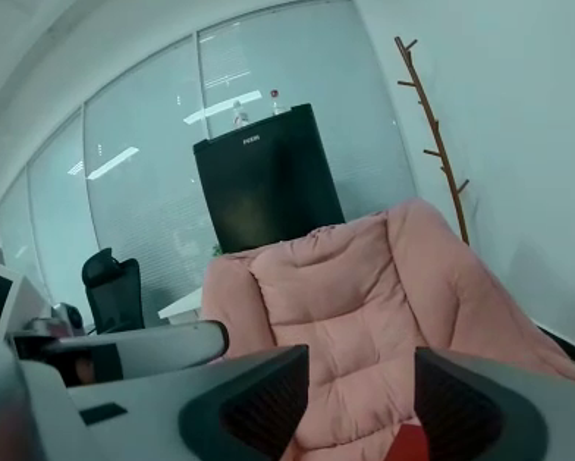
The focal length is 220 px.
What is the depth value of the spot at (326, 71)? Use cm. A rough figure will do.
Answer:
Roughly 115 cm from the viewpoint.
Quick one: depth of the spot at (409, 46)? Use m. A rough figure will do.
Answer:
Estimated at 0.83 m.
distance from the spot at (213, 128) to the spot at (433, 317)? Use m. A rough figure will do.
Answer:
The distance is about 1.40 m.
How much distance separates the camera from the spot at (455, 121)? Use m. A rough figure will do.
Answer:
Roughly 0.89 m.
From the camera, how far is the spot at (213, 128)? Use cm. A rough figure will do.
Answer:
Somewhere near 128 cm.
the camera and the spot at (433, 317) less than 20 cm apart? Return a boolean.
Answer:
false
